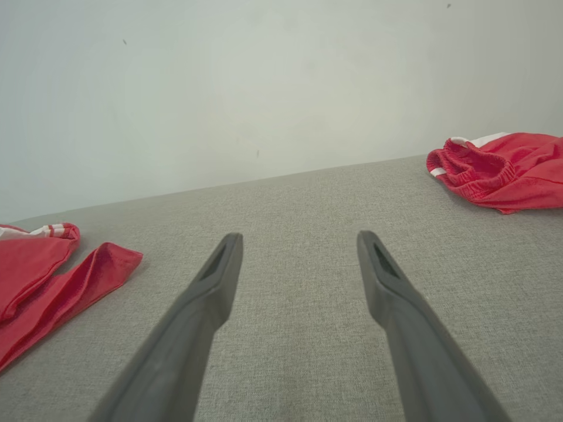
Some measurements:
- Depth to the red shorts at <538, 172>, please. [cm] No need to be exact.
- 24 cm.
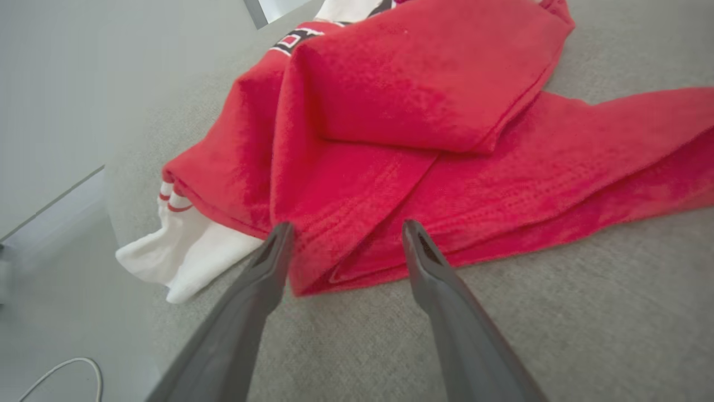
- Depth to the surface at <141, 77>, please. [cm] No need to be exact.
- 78 cm.
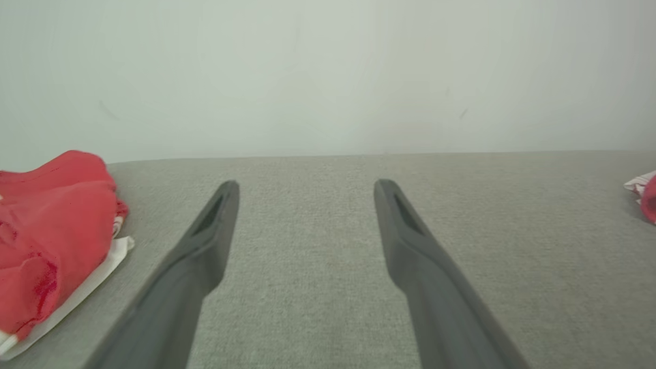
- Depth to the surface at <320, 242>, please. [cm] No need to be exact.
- 25 cm.
